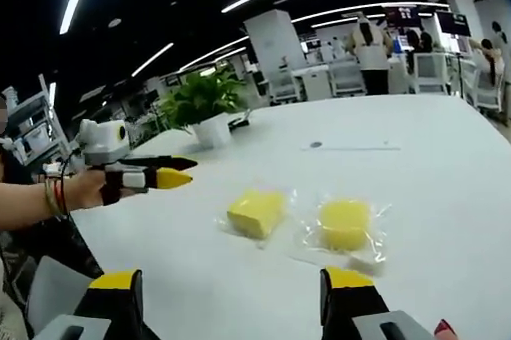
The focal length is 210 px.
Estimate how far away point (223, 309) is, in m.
0.252
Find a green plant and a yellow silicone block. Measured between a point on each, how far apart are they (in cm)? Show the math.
Green plant: pixel (205, 97), depth ≈ 76.2 cm
Yellow silicone block: pixel (256, 212), depth ≈ 35.4 cm
Difference in the image plane ≈ 39.7 cm
Depth difference = 76.2 − 35.4 = 40.8 cm
Distance = √(difference in the image plane² + depth difference²) = √(39.7² + 40.8²) = 56.9 cm
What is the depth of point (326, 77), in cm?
259.6
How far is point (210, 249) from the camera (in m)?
0.372
